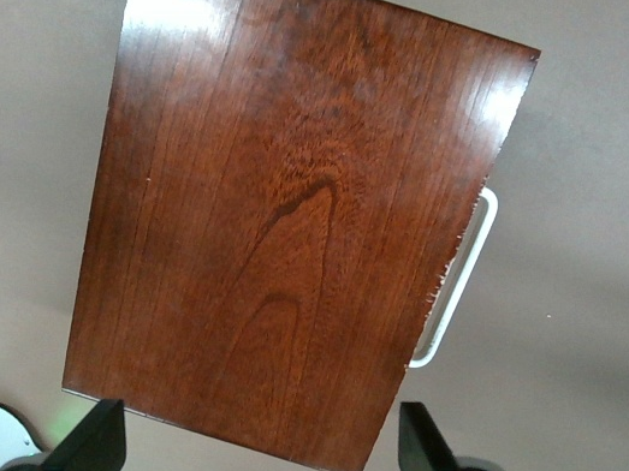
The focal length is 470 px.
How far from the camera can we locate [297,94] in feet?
1.001

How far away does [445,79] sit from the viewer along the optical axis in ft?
0.985

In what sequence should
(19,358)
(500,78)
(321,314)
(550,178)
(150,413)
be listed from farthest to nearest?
(19,358), (550,178), (150,413), (321,314), (500,78)

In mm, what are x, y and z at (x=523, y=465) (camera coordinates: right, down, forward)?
(273, 301, 609)

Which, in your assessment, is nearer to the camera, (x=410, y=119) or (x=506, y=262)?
(x=410, y=119)

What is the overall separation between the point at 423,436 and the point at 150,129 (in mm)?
268

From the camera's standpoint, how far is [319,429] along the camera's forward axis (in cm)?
36.7

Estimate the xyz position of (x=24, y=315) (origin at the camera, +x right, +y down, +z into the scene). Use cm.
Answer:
(-38.1, 10.5, 58.8)

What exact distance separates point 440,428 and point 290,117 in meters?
0.475

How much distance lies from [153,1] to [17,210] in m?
0.387

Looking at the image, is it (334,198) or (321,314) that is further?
(321,314)

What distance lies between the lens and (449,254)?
1.077ft

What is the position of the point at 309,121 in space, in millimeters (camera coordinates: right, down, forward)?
(-4, -74, 309)

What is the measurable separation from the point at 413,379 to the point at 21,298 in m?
0.515

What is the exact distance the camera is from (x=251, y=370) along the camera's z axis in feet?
1.169

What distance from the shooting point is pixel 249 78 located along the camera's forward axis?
0.303 m

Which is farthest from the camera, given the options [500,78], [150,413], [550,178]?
[550,178]

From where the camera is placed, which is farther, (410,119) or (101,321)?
(101,321)

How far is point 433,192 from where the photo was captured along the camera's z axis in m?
0.318

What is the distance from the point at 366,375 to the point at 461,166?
0.167 metres

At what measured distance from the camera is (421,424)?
13.0 cm

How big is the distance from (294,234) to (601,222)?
1.277 feet

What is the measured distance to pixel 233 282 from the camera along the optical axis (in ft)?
1.111
